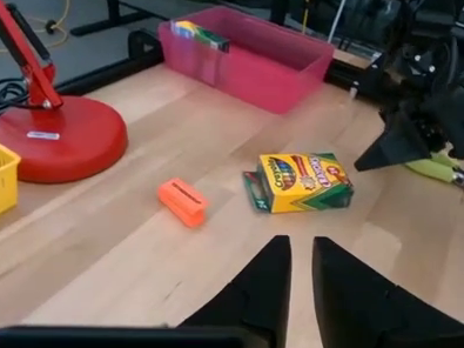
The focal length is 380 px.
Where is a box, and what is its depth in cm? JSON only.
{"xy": [300, 182], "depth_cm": 42.9}
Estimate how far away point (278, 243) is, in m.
0.10
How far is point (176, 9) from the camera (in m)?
3.53
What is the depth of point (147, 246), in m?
0.36
